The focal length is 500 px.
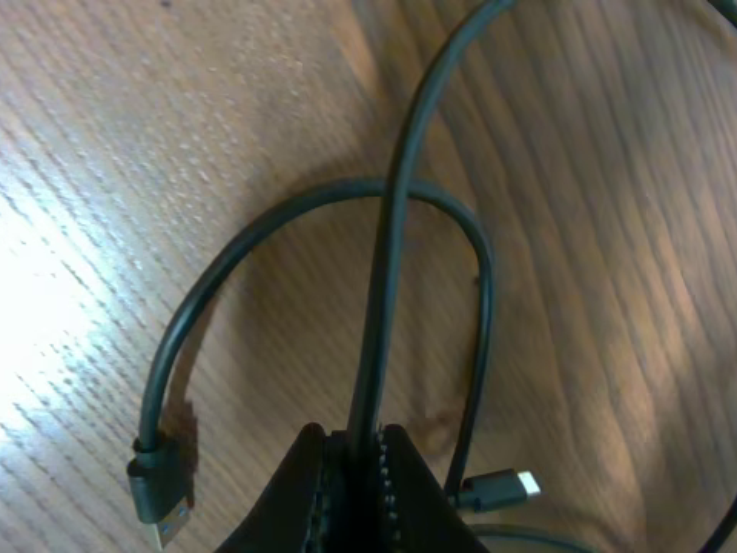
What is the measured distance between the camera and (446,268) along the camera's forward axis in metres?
0.156

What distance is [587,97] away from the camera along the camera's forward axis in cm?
16.0

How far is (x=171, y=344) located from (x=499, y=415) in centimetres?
11.1

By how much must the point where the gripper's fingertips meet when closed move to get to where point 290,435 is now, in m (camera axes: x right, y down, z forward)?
(-0.020, 0.014, 0.056)

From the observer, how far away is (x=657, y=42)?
0.165 m

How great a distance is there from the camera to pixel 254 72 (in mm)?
128

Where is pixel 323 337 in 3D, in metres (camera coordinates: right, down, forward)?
(-0.014, 0.018, 0.148)

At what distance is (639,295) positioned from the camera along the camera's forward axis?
18.4cm

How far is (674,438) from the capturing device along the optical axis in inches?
8.07

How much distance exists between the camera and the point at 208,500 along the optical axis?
0.147 metres

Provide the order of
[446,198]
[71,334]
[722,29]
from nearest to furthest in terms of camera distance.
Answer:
[71,334]
[446,198]
[722,29]

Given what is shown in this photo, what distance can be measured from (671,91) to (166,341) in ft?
0.591

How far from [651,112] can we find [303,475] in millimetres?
166

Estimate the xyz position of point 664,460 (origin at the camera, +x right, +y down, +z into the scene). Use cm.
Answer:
(12.1, 7.5, 20.5)

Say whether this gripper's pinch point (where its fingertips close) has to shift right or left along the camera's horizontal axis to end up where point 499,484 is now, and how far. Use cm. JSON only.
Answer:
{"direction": "right", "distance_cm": 4.9}

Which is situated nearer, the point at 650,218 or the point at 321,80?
the point at 321,80

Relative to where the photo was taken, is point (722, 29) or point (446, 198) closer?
point (446, 198)

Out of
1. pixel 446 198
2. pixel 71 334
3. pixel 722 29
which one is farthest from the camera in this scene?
pixel 722 29

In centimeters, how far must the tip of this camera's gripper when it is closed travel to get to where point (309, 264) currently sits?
6.2

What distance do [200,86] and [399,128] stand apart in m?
0.055

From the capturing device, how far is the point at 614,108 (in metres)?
0.164

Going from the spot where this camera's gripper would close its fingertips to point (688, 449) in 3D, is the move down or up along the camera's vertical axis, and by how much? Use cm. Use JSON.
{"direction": "down", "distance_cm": 3.8}

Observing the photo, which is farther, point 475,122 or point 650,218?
point 650,218

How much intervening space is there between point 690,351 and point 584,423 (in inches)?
2.10

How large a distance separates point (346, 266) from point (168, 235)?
0.049m

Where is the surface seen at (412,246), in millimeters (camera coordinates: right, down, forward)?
(13, -9, 151)

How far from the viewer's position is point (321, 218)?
5.55 inches
